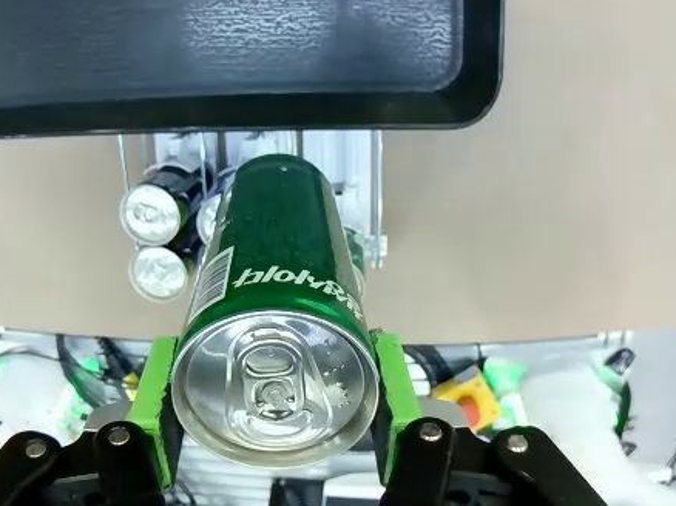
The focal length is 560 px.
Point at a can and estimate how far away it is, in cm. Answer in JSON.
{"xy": [156, 209], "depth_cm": 43.8}
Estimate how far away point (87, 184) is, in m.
0.58
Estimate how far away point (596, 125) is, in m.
0.50
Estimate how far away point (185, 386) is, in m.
0.12
